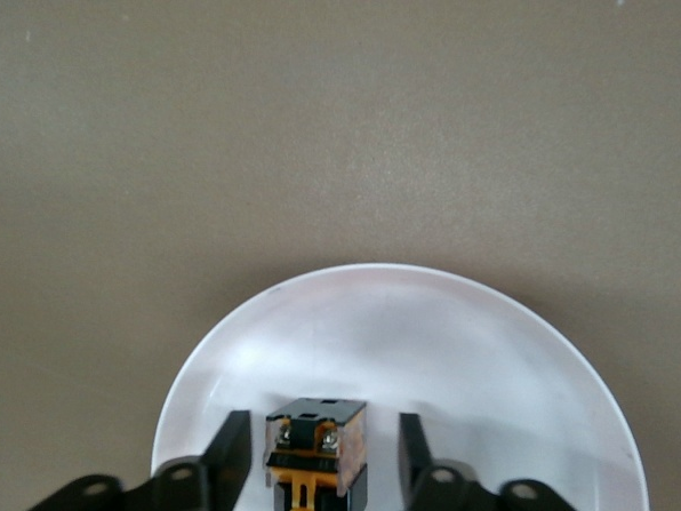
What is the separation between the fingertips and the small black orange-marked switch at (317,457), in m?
I estimate 0.018 m.

